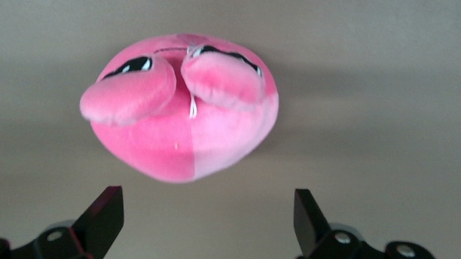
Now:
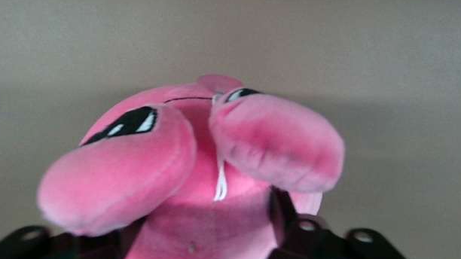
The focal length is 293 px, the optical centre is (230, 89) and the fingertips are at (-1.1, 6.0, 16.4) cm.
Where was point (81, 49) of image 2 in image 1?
[92, 0]
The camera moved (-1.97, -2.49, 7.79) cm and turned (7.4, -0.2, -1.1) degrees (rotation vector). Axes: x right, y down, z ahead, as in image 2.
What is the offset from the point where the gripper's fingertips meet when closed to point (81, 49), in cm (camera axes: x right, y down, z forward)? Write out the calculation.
Same point in image 1: (92, 0)
Lens distortion: small, but the shift is too small to rely on once the turn is undone
Depth by eye ≈ 27.2 cm
Right of the camera ≈ -14.0 cm
Down from the camera ≈ -3.8 cm
From the fingertips = (right, down, depth) - fingertips = (-14.0, -3.8, 27.2) - (-1.1, 6.0, 16.4) = (-12.9, -9.8, 10.8) cm
Between the fingers? no
